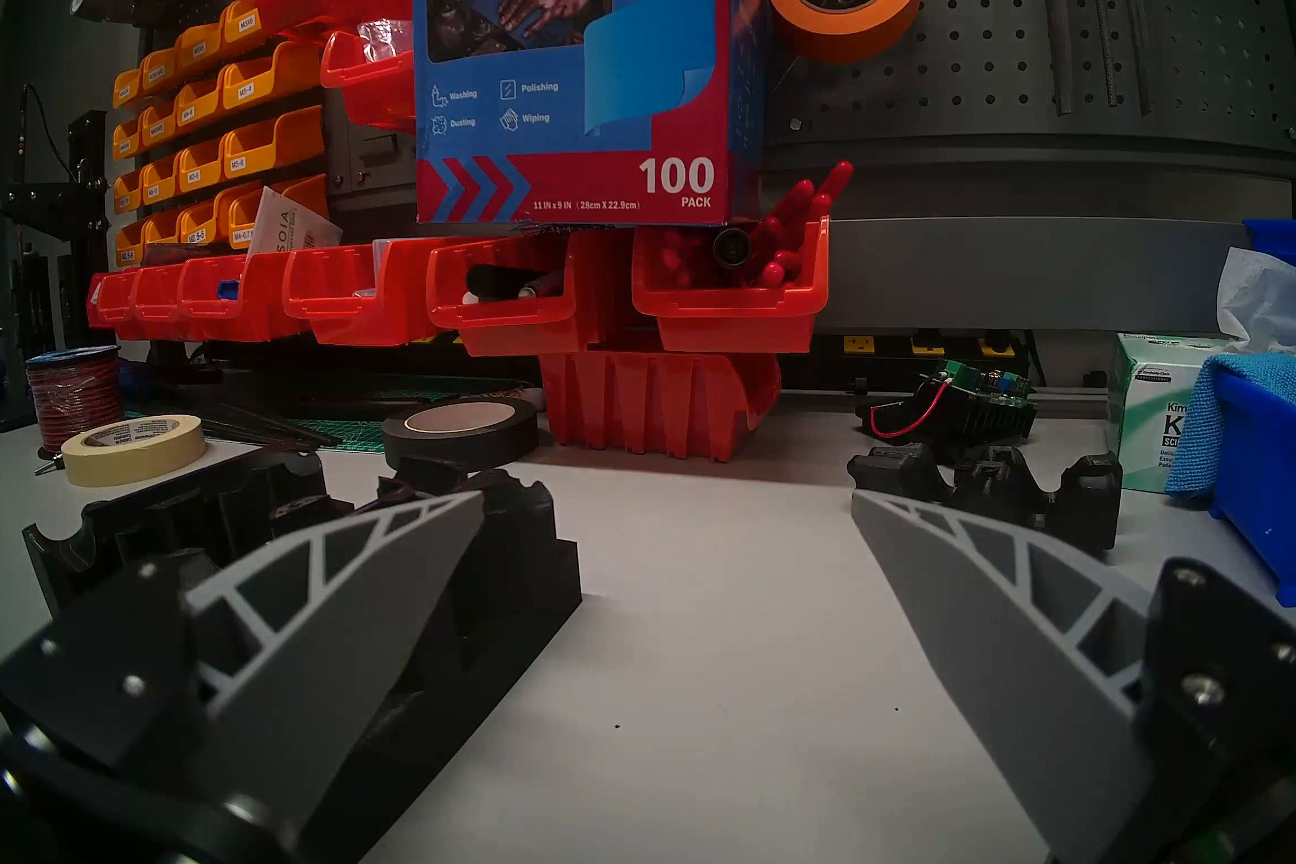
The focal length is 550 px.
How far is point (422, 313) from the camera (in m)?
0.387
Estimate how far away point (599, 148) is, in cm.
27.1
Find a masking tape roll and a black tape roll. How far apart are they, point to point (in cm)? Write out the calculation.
Masking tape roll: pixel (819, 33), depth: about 35.8 cm
Black tape roll: pixel (485, 432), depth: about 35.8 cm
Offset across the image: about 35.5 cm
Depth offset = 35.8 - 35.8 = 0.0 cm
Distance = sqrt(offset across the image^2 + depth offset^2) = sqrt(35.5^2 + 0.0^2) = 35.5 cm
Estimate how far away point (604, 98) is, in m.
0.264
